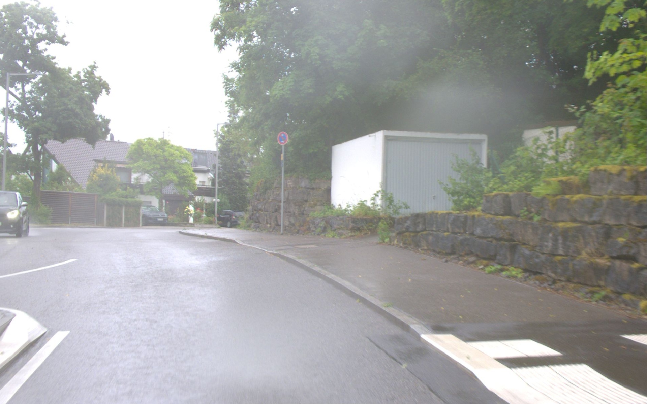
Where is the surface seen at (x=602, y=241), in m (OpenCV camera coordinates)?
(3.35, 0.51, 13.76)

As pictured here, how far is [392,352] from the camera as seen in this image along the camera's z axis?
32.0 feet

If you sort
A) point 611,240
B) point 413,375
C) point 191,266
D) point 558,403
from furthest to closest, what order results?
point 191,266 > point 611,240 > point 413,375 > point 558,403

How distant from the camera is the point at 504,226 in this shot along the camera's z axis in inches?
703

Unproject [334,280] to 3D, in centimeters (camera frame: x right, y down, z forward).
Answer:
(18, 117, 1638)

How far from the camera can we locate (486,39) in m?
40.0

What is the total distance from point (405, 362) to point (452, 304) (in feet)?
10.5

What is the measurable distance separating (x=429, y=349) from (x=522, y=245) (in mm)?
7296

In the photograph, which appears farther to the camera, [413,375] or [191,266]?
[191,266]

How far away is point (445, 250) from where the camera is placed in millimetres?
20389

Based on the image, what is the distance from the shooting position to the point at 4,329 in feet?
34.2

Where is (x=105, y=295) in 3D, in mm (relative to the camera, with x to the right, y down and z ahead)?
(-2687, 1200, 14360)

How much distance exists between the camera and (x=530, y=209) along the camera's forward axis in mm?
16794

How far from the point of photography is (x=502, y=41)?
1437 inches

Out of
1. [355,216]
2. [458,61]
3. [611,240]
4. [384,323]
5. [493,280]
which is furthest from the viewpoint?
[458,61]

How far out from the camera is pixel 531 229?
16886 millimetres

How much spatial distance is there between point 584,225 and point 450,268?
2.94 m

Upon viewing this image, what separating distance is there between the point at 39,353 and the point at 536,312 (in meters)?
4.94

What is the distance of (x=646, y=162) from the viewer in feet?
43.5

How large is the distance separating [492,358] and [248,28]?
95.5 ft

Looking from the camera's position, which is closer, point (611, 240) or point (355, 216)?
point (611, 240)

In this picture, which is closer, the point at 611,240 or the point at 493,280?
the point at 611,240

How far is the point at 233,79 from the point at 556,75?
14.6m
